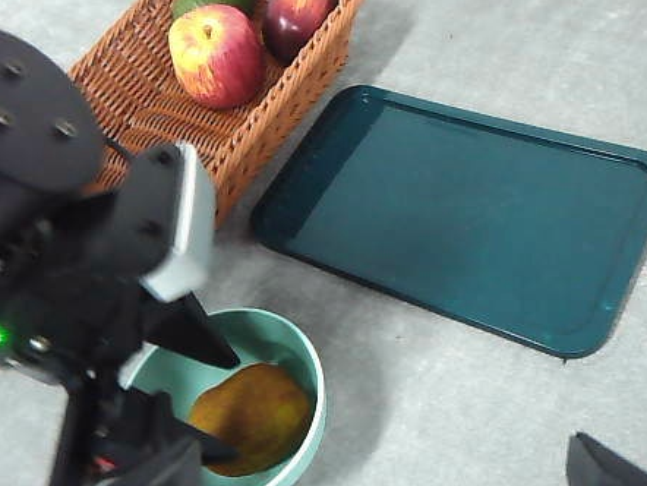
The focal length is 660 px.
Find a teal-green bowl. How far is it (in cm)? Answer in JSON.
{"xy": [262, 337], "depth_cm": 39.6}
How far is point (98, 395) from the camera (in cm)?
30.3
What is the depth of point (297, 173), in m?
0.508
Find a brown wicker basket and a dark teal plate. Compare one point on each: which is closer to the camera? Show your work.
Brown wicker basket: at (126, 79), depth ~ 56.1 cm
Dark teal plate: at (510, 227), depth ~ 44.4 cm
Depths: 44.4 < 56.1
Answer: dark teal plate
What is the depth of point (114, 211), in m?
0.243
